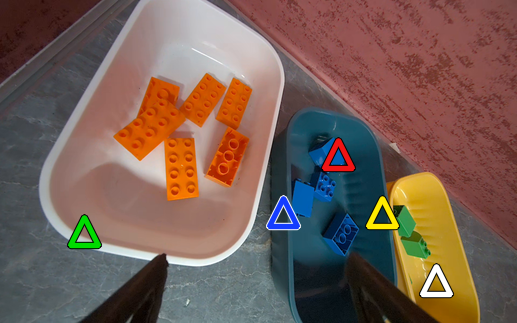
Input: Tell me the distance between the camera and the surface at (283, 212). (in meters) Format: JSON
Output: {"result_m": 0.203}
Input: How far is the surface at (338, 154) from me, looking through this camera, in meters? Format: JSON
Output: {"result_m": 0.280}
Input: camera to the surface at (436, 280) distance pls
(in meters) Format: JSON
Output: {"result_m": 0.337}
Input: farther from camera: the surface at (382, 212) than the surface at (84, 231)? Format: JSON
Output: {"result": true}
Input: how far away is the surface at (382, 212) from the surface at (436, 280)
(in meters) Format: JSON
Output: {"result_m": 0.225}
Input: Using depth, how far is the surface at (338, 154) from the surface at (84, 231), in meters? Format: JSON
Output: {"result_m": 0.297}
